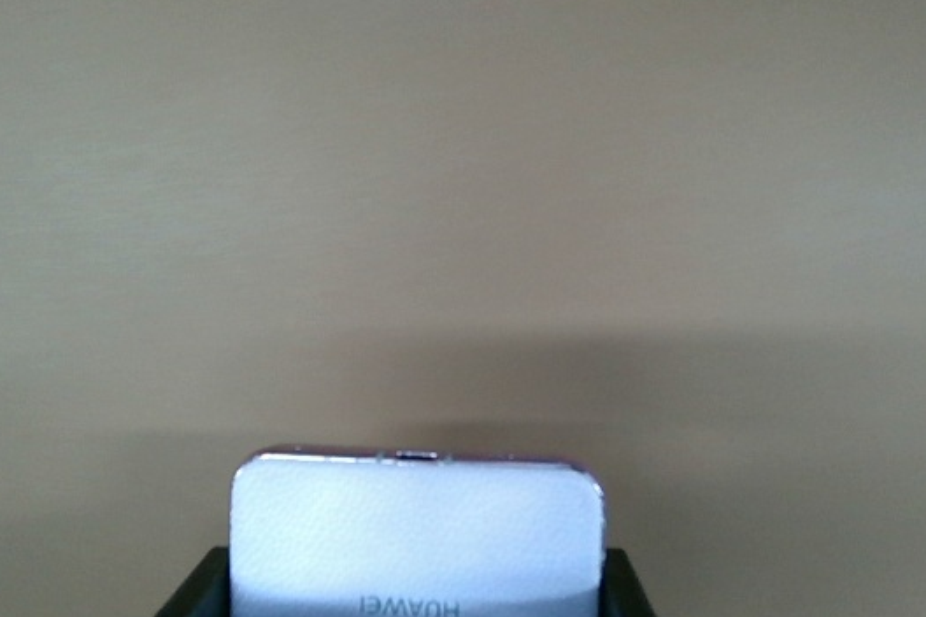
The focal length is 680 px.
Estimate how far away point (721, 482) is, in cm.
23.7
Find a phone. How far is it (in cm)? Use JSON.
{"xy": [416, 588], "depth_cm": 13.5}
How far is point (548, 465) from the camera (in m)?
0.136
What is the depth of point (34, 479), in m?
0.218
